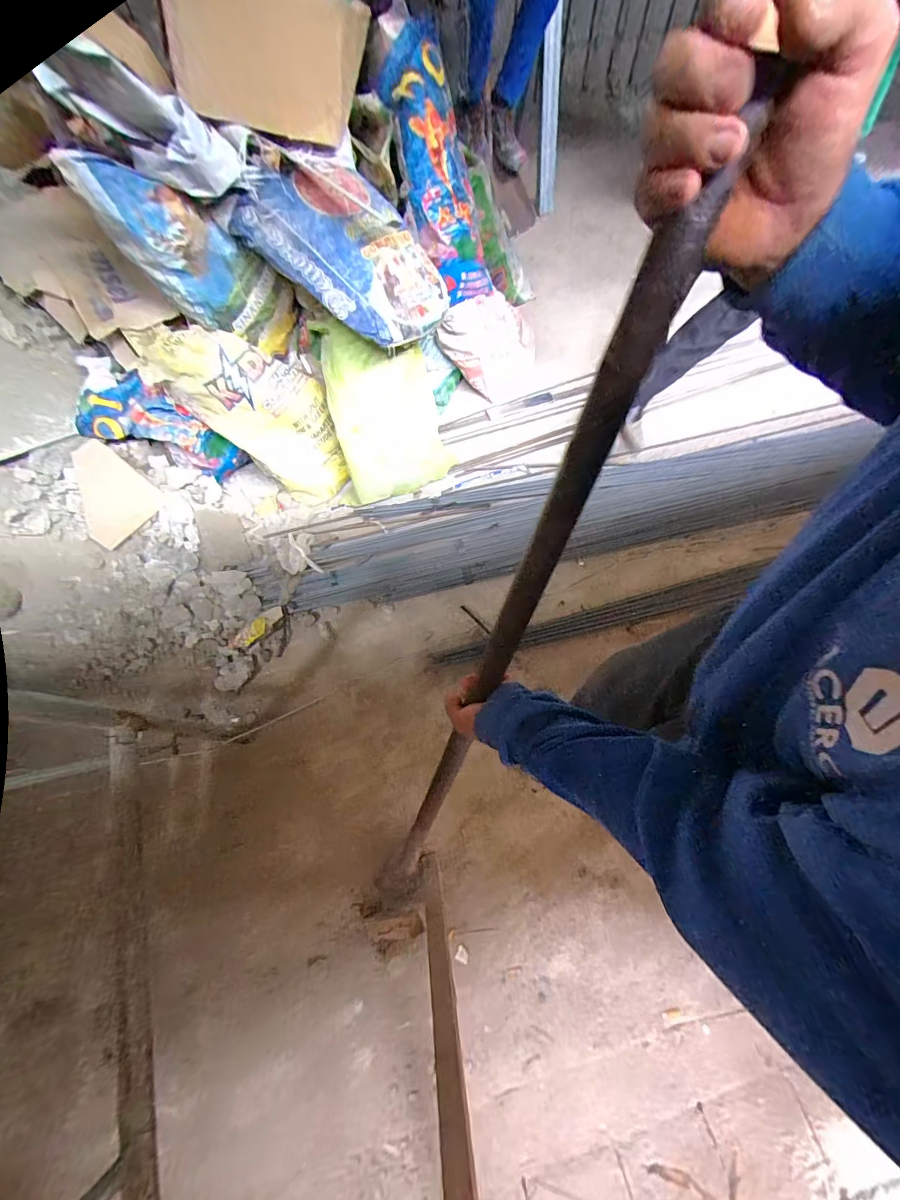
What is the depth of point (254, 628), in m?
1.29
